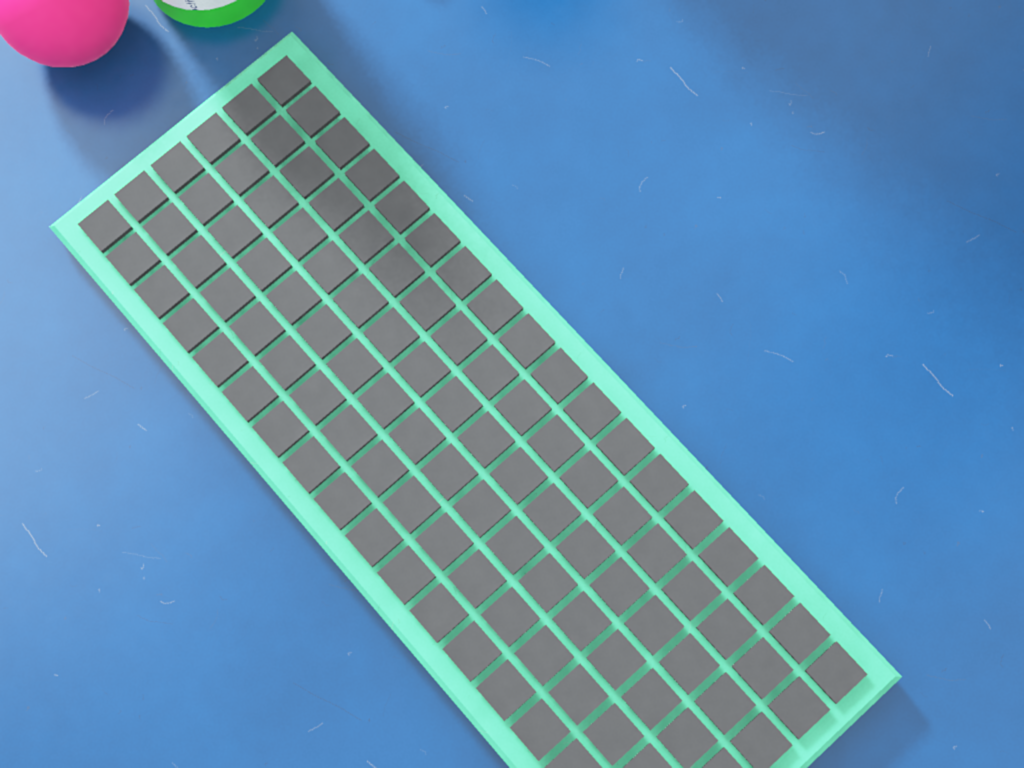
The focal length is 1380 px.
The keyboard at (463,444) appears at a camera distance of 53 cm.
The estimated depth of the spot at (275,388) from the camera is 54 cm.
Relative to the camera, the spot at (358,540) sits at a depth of 53 cm.
